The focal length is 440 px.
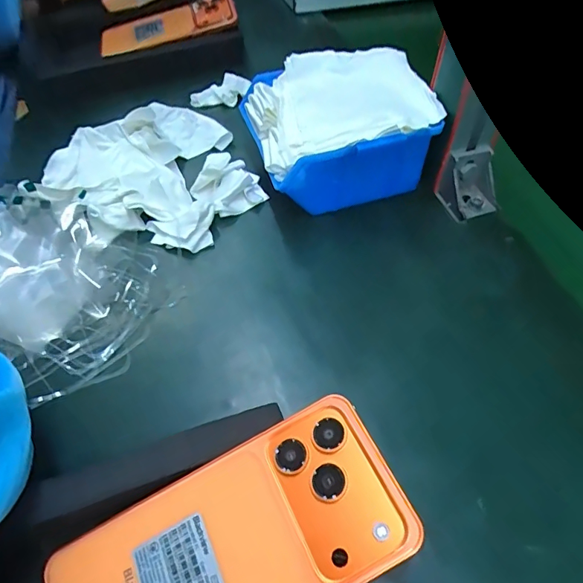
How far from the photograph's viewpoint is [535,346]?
28.4 cm

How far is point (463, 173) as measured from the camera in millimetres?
356

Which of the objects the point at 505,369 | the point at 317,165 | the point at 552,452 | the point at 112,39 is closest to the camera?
the point at 552,452

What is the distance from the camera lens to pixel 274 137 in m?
0.348

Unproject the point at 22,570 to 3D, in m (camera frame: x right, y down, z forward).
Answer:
(-0.122, 0.127, 0.201)

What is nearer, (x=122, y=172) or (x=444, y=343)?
(x=444, y=343)

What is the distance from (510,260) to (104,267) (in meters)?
0.297

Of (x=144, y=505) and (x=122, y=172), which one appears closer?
(x=144, y=505)

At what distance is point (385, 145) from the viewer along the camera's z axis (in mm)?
319

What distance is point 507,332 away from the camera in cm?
29.2

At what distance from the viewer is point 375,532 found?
18.7 centimetres

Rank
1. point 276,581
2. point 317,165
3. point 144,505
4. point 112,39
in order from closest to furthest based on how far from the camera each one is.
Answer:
1. point 276,581
2. point 144,505
3. point 317,165
4. point 112,39

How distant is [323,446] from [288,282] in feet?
0.486

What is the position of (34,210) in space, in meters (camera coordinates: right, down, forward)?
(-0.212, -0.067, 0.366)

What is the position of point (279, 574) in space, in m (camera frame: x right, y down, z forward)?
(-0.005, 0.120, 0.188)

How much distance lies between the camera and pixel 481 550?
226 mm

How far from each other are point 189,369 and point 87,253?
0.125 m

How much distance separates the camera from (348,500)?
19.6 cm

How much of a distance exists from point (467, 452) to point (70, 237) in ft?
1.052

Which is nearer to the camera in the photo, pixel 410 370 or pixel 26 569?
pixel 26 569

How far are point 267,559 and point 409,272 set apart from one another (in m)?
0.210

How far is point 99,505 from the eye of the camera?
21.5 centimetres

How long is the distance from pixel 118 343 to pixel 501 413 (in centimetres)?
24.7
